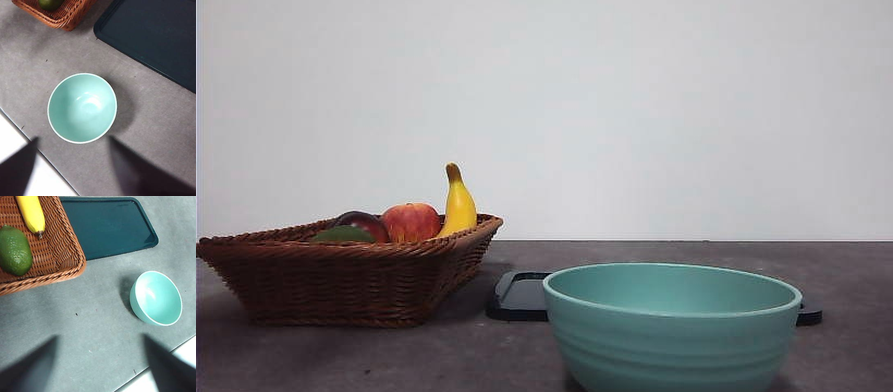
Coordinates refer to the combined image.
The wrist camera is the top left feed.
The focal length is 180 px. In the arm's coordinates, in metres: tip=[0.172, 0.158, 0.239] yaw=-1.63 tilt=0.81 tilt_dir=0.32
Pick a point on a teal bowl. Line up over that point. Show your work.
Teal bowl: pixel (81, 108)
Going straight down, the gripper lands at: (118, 158)
Offset right in the picture ≈ -0.061 m
Offset up in the picture ≈ 0.093 m
Picture right, in the arm's axes = (cos(yaw), sin(yaw)) = (cos(-1.63), sin(-1.63)) = (-0.059, -0.998)
Picture up, in the arm's axes = (-sin(yaw), cos(yaw)) = (0.998, -0.059)
Move = offset right · picture right + offset up · picture up = -0.061 · (-0.059, -0.998) + 0.093 · (0.998, -0.059) = (0.096, 0.055) m
Target = tip + move = (0.172, 0.158) + (0.096, 0.055) = (0.268, 0.213) m
Length of the move = √(0.096² + 0.055²) = 0.111 m
Lined up before moving (within 0.02 m)? 0.111 ≥ 0.02, so no
